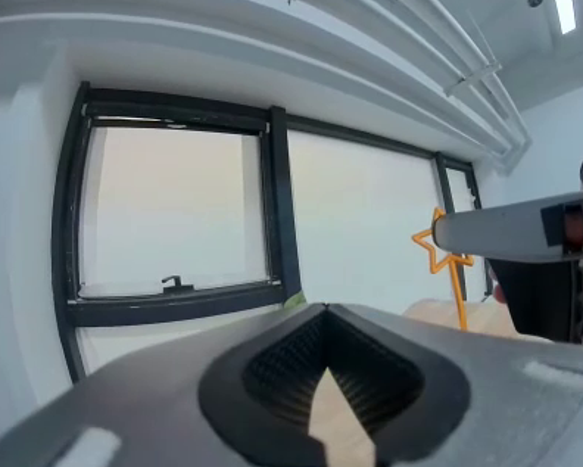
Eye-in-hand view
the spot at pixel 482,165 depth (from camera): 190 cm
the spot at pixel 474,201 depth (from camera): 199 cm
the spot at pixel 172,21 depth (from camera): 55 cm
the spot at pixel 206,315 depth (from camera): 83 cm
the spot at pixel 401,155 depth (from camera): 149 cm
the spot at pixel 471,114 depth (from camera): 135 cm
